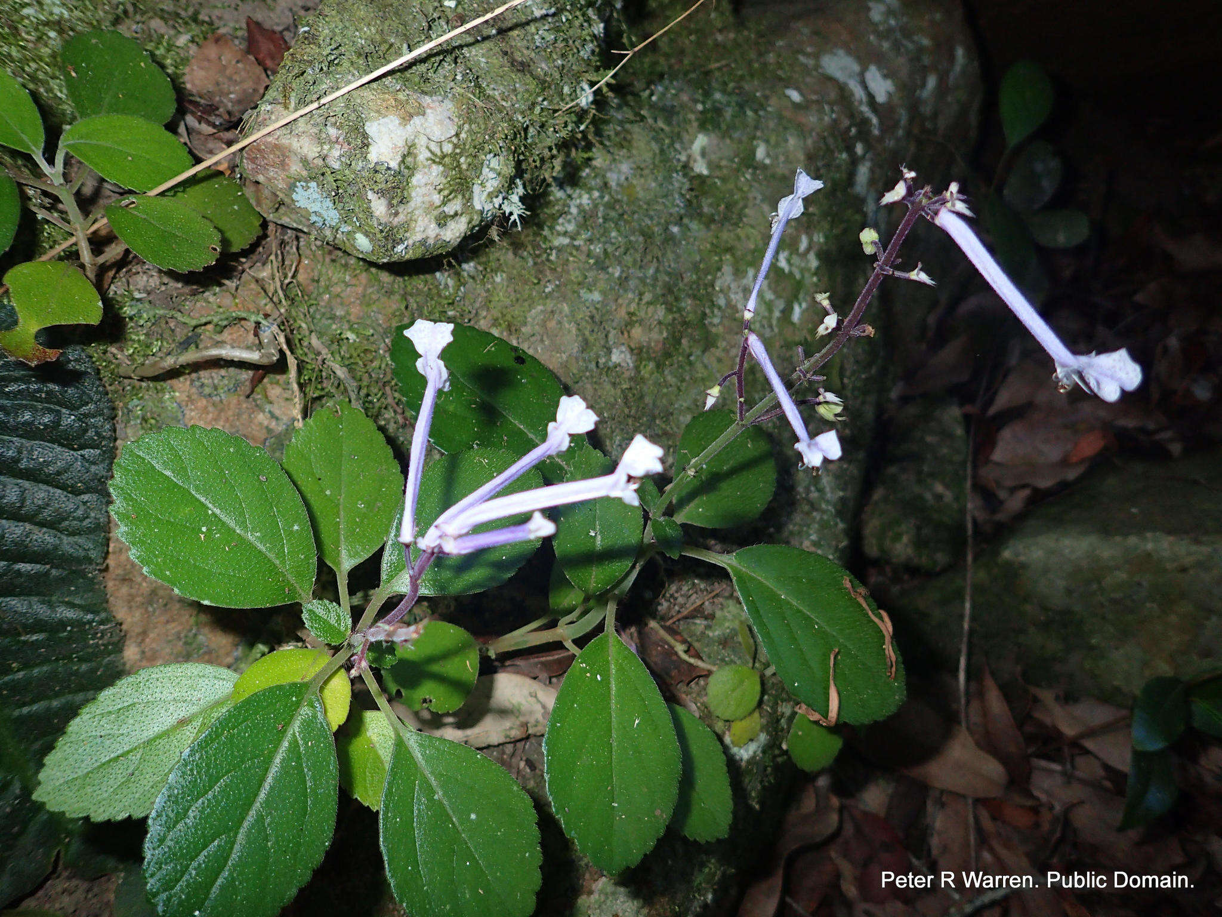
**What's the distance to the small round leaf at (127, 150) from the camera position? [m] Just the number.**
0.130

